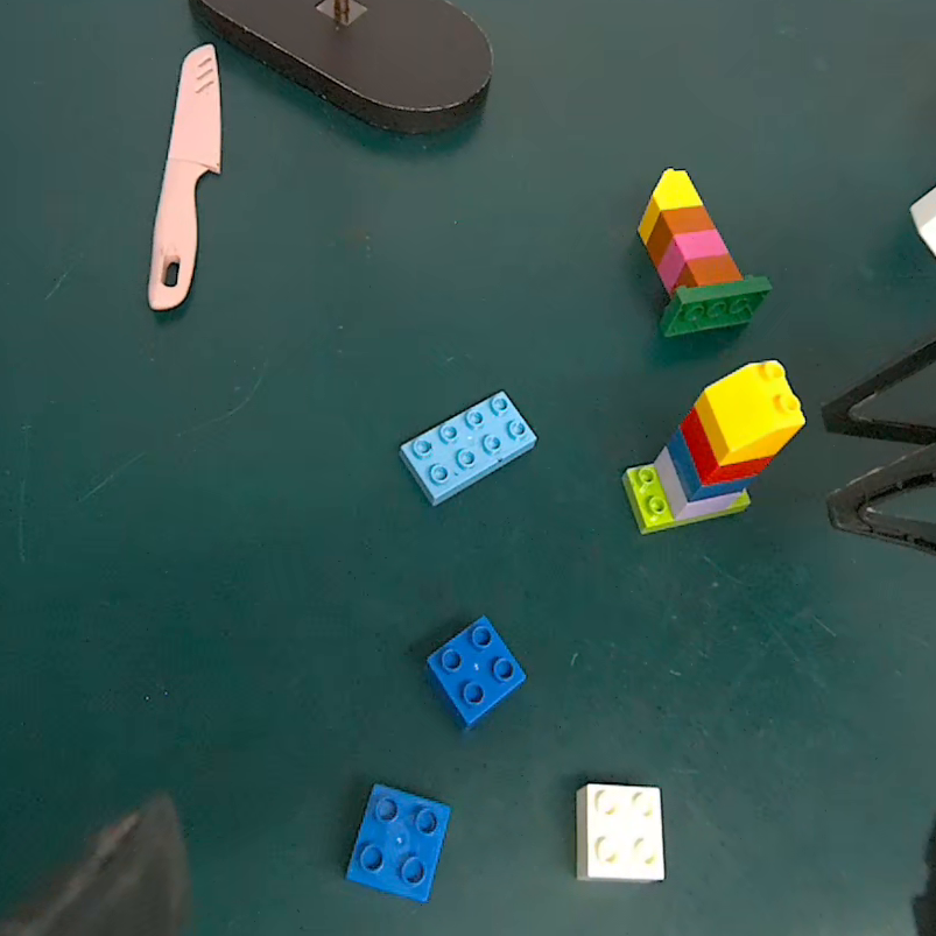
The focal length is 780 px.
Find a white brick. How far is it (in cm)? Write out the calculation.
Position in the image: (619, 834)
Endpoints: (577, 832), (663, 832)
Size in pixels = 663 - 577 = 86 px
True size: about 3.5 cm
Distance = focal length * true size / size in pixels = 780 * 3.5 / 86 = 31.7 cm
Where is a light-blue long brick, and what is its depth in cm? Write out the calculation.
Position in the image: (469, 445)
Endpoints: (415, 477), (522, 414)
Size in pixels = sqrt((522 - 415)^2 + (477 - 414)^2) = 124 px
True size: about 6.3 cm
Distance = focal length * true size / size in pixels = 780 * 6.3 / 124 = 39.6 cm
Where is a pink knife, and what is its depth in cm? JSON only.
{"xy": [187, 176], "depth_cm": 44.5}
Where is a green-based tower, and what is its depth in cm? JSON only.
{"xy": [694, 252], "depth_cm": 45.7}
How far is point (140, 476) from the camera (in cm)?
36.1
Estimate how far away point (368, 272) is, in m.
0.445
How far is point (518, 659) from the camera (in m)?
0.359
